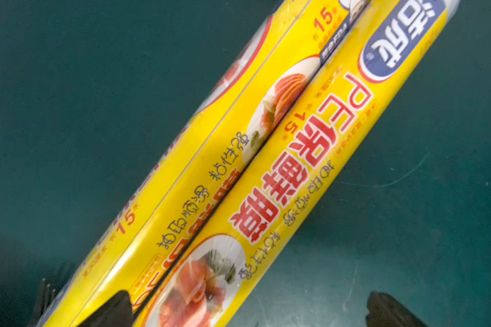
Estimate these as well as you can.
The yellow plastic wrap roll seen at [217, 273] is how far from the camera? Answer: 11.6 cm
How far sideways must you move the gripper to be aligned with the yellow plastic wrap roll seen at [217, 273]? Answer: Left: 1.7 cm
